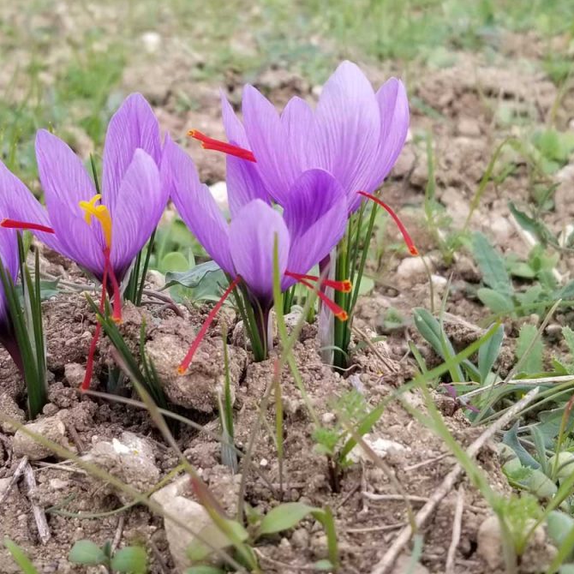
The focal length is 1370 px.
Give me the width of the dry dirt clod near (127,460), please.
I'd put it at 17 mm.
Along the viewing direction, how far away is the dry dirt clod near (127,460)?
It's 322 mm away.
